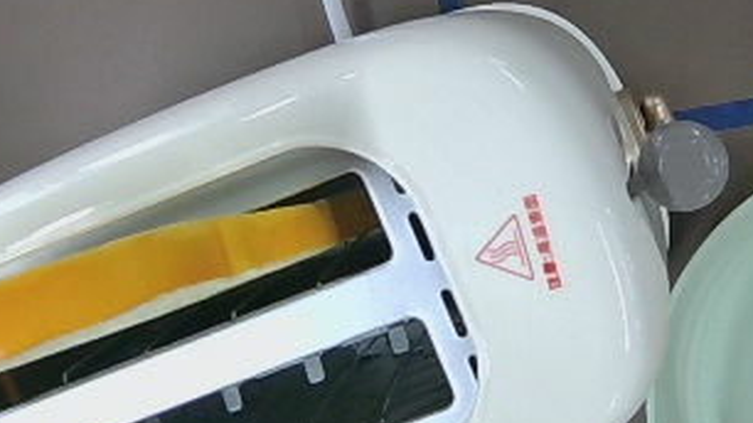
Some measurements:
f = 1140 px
one word, left or right: which side of the grey knob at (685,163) is the small red triangle on in the picture? left
Judging by the image, which way, down or up, should the small red triangle go to reach the grey knob? up
right or left: where does the toaster have to go to get to the grey knob? right
Going by the picture alone, is the toaster up or down from the small red triangle? One word. down
Is the grey knob small enough across to fit between gripper fingers set to 5 centimeters? Answer yes or no. yes
